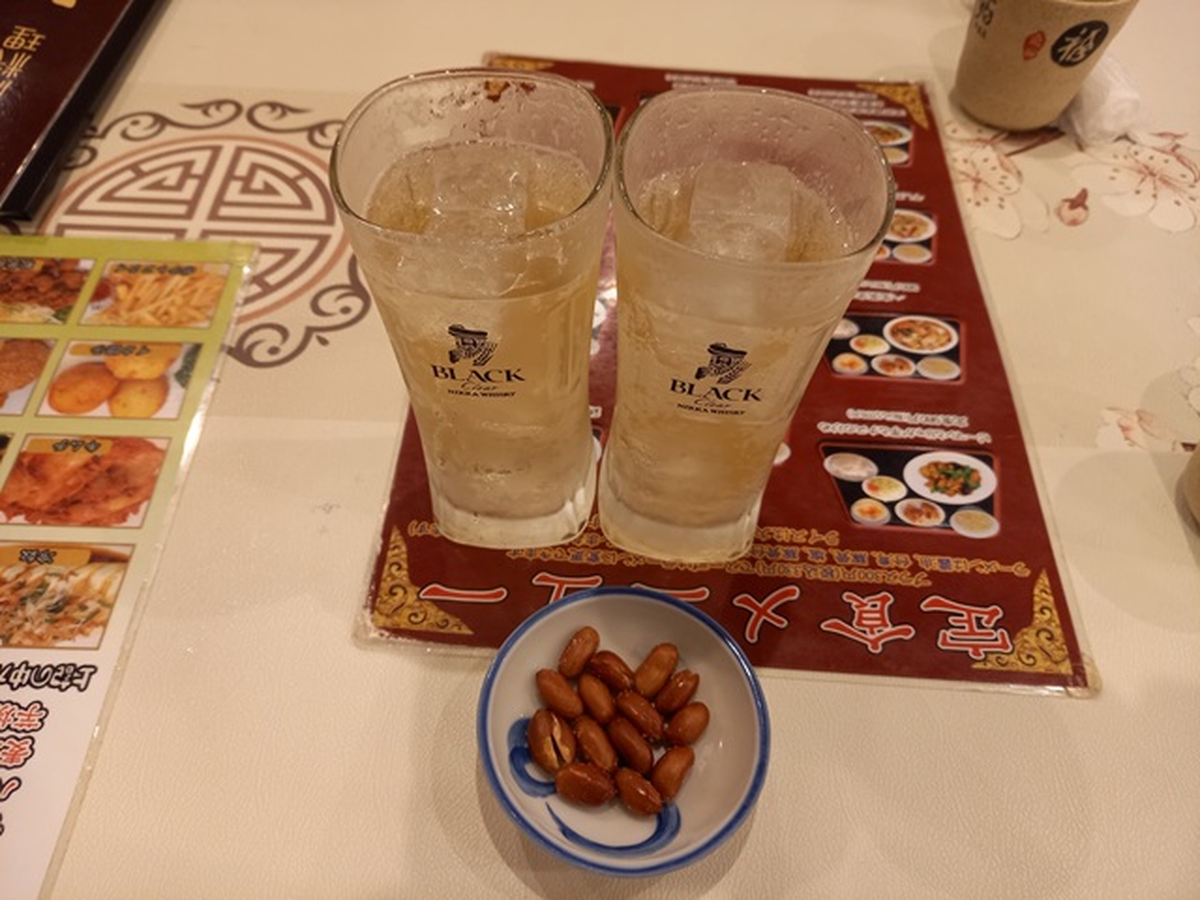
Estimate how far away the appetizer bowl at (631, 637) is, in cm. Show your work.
Opposite edges: (475, 730), (772, 730)
Real size ≈ 9.3 cm
Apparent size = 772 - 475 = 297 px
Focal length ≈ 870 px
Depth = focal length * real size / apparent size = 870 * 9.3 / 297 = 27.2 cm
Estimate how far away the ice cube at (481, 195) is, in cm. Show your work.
Opposite edges: (430, 197), (531, 198)
Real size ≈ 2.9 cm
Apparent size = sqrt((531 - 430)^2 + (198 - 197)^2) = 101 px
Depth = focal length * real size / apparent size = 870 * 2.9 / 101 = 25.0 cm
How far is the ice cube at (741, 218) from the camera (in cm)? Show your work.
Opposite edges: (688, 212), (793, 212)
Real size ≈ 3.0 cm
Apparent size = 793 - 688 = 105 px
Depth = focal length * real size / apparent size = 870 * 3.0 / 105 = 24.9 cm
